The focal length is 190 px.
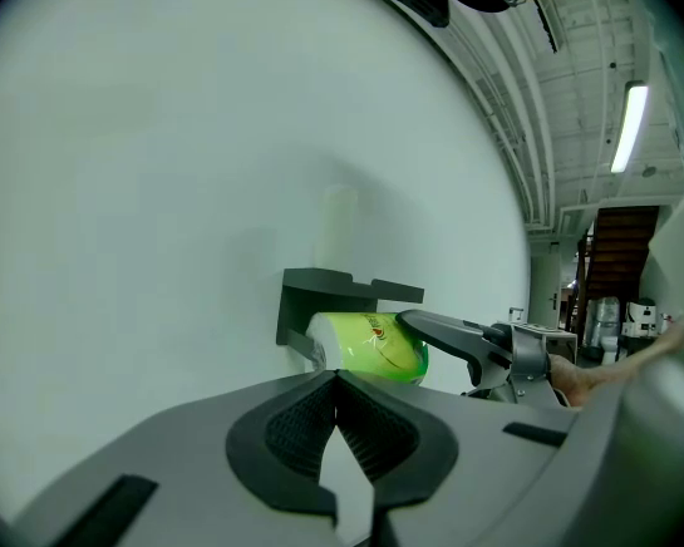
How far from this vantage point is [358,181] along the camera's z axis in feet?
0.958

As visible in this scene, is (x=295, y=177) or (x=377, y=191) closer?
(x=295, y=177)

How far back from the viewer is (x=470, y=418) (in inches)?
1.92

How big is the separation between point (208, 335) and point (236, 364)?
0.153 ft

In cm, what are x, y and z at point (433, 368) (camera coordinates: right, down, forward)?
(23.9, 24.7, 43.8)

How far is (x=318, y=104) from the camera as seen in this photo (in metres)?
0.246

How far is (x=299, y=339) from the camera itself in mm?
193

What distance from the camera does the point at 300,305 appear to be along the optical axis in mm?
236

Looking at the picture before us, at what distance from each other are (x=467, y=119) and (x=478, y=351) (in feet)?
3.939

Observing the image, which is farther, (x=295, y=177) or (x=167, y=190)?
(x=295, y=177)

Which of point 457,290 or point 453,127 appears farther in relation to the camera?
point 453,127

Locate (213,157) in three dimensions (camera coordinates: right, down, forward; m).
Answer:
(-0.145, -0.133, 0.171)

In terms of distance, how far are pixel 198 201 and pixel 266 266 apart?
0.347 ft

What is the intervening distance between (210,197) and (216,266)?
7.7cm

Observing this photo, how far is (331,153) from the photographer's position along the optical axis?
26.3 centimetres

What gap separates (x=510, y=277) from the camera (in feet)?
3.657

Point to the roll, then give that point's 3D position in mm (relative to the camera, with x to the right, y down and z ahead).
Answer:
[369, 345], at (24, 62, 155)

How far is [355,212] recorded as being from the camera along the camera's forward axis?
28.8cm
